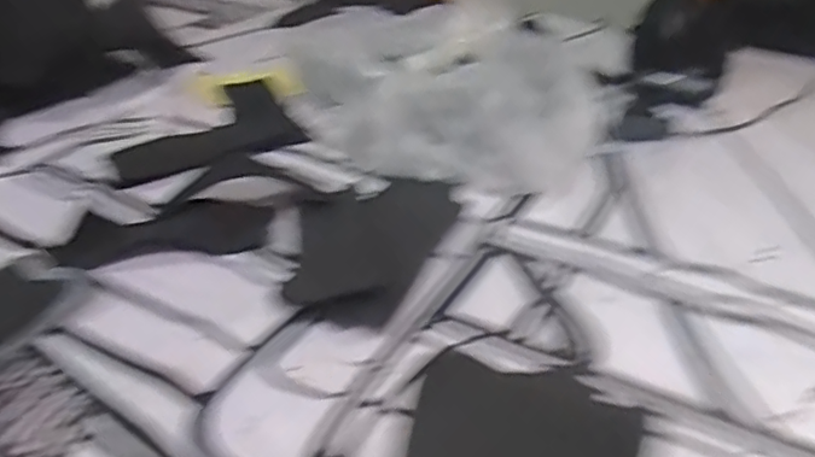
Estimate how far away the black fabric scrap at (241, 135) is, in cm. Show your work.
Edges: (110, 158), (285, 113)
True size ≈ 22.1 cm
Apparent size = √((285 − 110)² + (158 − 113)²) = 181 px
Focal length ≈ 680 px
Depth = focal length × true size ÷ apparent size = 680 × 22.1 ÷ 181 = 83.0 cm
